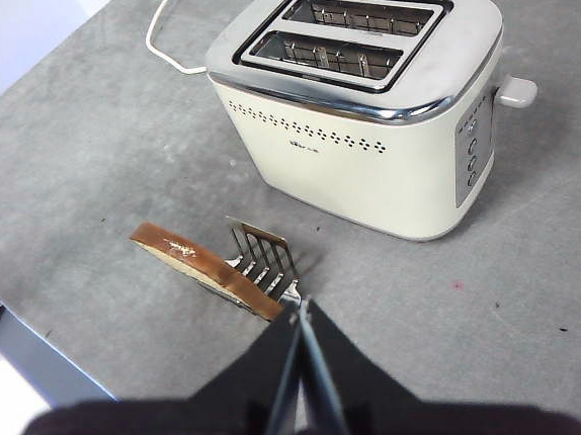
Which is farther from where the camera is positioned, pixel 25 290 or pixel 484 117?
pixel 25 290

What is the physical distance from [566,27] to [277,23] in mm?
401

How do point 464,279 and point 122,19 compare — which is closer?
point 464,279

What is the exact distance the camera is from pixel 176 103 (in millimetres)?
736

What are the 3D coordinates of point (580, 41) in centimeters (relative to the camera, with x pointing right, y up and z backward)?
(36.0, 21.8, -56.2)

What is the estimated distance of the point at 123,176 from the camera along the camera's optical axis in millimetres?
667

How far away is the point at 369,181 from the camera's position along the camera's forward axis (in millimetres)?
402

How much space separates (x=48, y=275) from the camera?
0.594 meters

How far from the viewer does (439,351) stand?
1.303ft

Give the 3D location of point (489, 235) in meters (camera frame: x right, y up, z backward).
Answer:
(0.196, -0.018, -0.447)

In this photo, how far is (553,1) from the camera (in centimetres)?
61.9

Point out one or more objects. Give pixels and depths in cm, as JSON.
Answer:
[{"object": "toaster", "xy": [364, 135], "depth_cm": 35.3}, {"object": "rack", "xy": [264, 257], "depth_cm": 49.6}, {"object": "button", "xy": [516, 90], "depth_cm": 36.4}]

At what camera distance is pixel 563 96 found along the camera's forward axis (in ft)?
1.707

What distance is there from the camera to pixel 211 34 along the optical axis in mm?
831

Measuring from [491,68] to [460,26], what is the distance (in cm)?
4.0

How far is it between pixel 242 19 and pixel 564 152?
35.9cm

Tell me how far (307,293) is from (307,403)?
0.357 m

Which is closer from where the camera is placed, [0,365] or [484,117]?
[484,117]
